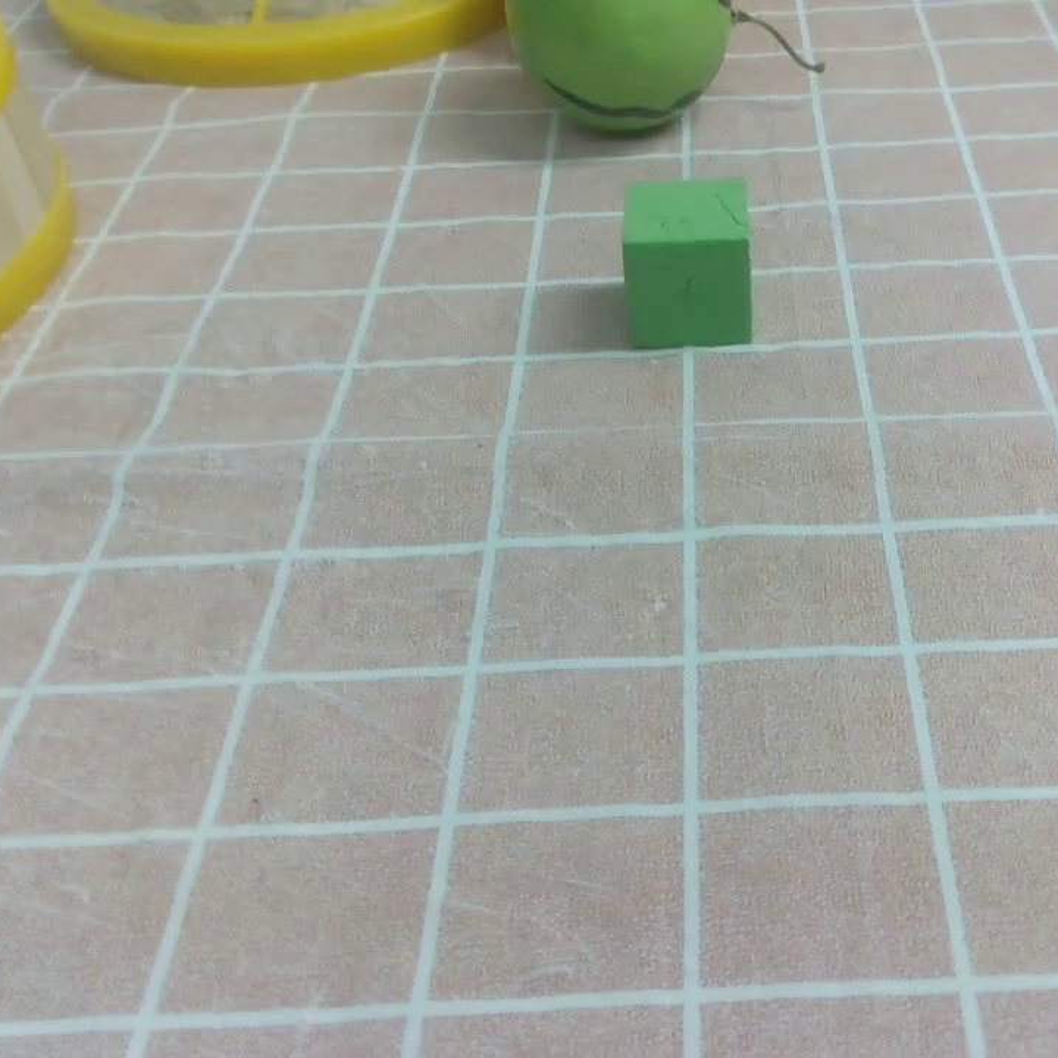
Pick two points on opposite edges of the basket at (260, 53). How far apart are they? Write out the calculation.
True size ≈ 15.7 cm
Opposite edges: (71, 44), (465, 44)
Size in the image = 465 - 71 = 394 px
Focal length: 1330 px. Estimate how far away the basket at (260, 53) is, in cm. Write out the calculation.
Distance = focal length * true size / size in the image = 1330 * 15.7 / 394 = 53.0 cm
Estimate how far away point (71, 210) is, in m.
0.44
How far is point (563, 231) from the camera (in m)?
0.43
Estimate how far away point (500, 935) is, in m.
0.25
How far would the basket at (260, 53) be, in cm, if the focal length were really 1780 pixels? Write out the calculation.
Distance = focal length * true size / size in the image = 1780 * 15.7 / 394 = 70.9 cm
